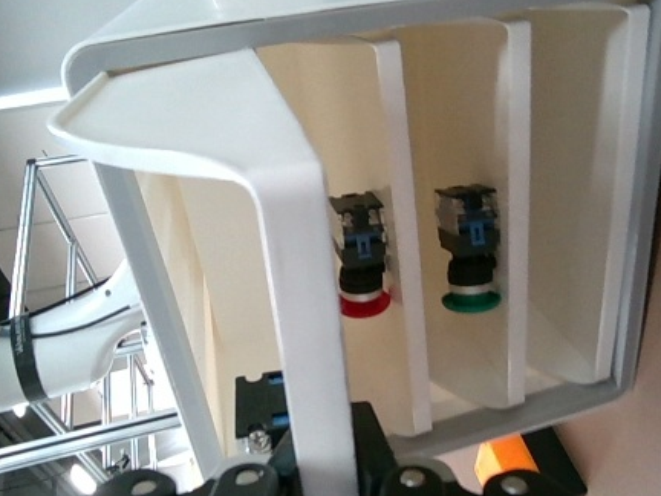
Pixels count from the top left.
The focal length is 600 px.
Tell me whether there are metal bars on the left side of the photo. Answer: Yes, there are shiny metal bars on the left side.
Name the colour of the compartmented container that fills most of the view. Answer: The container is white, with a creamy tint inside.
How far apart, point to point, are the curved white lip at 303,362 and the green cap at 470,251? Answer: Straight line: 26.0 centimeters.
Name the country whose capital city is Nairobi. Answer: Nairobi is the capital of Kenya.
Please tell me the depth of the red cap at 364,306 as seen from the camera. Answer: Looks like 39.2 centimeters.
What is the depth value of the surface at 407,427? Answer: Approximately 38.7 centimeters.
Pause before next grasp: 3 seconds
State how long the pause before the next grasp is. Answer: 3 seconds
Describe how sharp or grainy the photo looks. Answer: The photo looks a little soft and grainy, though the main objects are still easy to make out.
